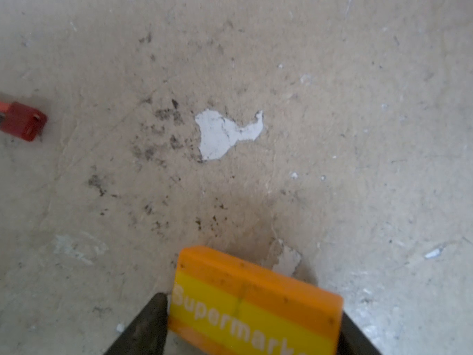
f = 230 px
> In a left-right flipped copy of this picture, which side would the red plug be on relative to the orange block near (260, 320), left or right? Format: JSON
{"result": "right"}
> If this photo were flipped upside down, would the red plug appear below the orange block near (260, 320)? Format: JSON
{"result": "yes"}
> Two claims: the orange block near (260, 320) is to the left of the red plug, or the orange block near (260, 320) is to the right of the red plug, from the camera's view. Which direction appears in the true claim: right or left? Format: JSON
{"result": "right"}
